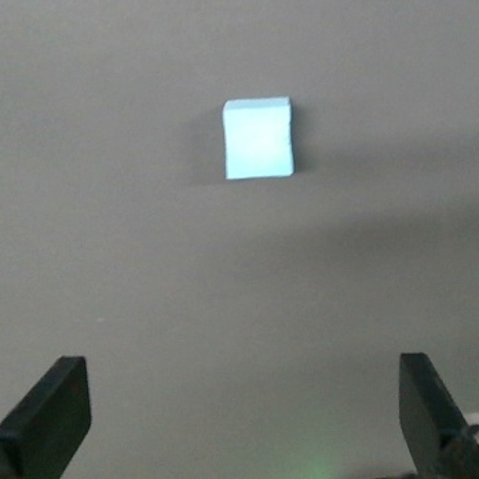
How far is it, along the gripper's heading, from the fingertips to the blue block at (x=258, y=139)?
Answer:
12.0 inches
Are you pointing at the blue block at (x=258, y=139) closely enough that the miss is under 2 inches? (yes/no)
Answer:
no
